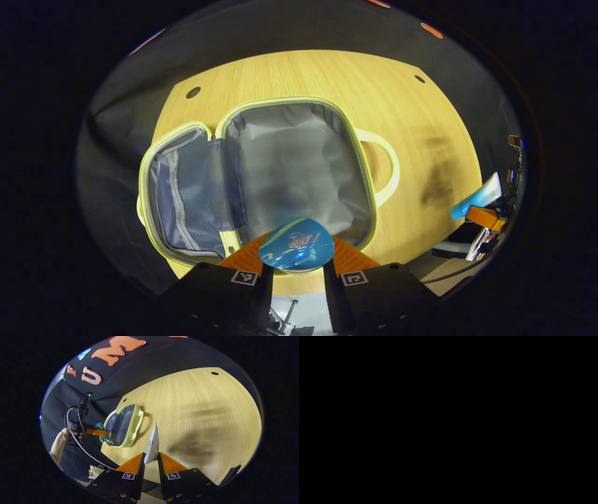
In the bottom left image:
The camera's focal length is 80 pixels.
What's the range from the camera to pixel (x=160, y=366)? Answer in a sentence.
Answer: From the lens, pixel (x=160, y=366) is about 402 mm away.
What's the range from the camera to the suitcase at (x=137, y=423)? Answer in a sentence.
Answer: From the lens, the suitcase at (x=137, y=423) is about 379 mm away.
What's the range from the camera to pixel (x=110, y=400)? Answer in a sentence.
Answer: From the lens, pixel (x=110, y=400) is about 873 mm away.
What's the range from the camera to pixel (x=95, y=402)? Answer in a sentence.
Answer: From the lens, pixel (x=95, y=402) is about 805 mm away.
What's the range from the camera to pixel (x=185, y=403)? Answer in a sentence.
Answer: From the lens, pixel (x=185, y=403) is about 300 mm away.
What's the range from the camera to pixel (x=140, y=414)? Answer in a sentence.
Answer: From the lens, pixel (x=140, y=414) is about 388 mm away.
